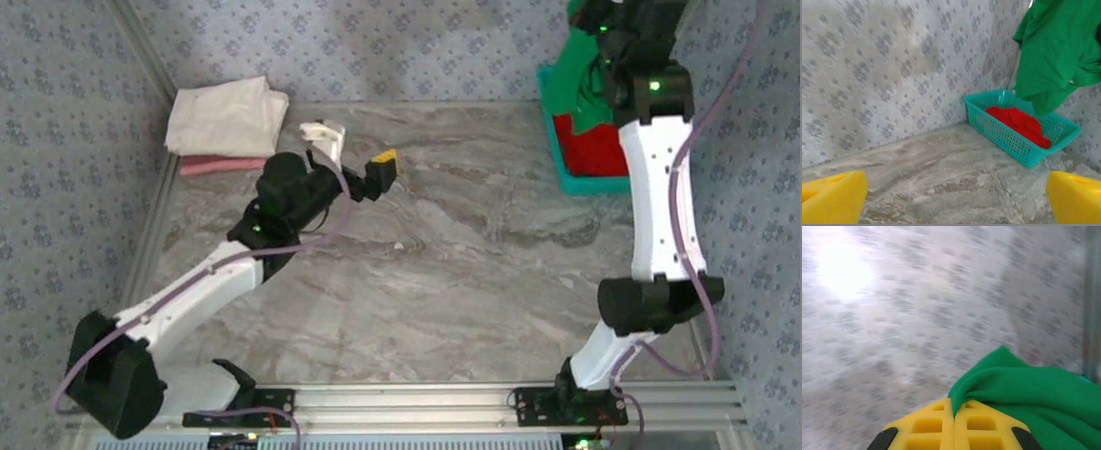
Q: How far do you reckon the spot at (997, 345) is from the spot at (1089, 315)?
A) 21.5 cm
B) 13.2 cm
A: A
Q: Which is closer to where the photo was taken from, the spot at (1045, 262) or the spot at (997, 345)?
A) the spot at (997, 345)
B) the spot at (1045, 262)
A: B
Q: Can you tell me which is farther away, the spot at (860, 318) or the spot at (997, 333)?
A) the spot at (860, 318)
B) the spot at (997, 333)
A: B
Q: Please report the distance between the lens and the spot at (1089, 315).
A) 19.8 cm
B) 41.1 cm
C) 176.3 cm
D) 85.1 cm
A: B
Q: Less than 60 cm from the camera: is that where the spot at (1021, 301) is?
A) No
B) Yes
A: B
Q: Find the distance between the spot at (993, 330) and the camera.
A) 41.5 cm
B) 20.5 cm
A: A
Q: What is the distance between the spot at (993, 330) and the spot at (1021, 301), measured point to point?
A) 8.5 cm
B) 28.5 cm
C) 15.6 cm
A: A
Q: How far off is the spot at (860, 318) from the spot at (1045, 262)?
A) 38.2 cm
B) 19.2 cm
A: A
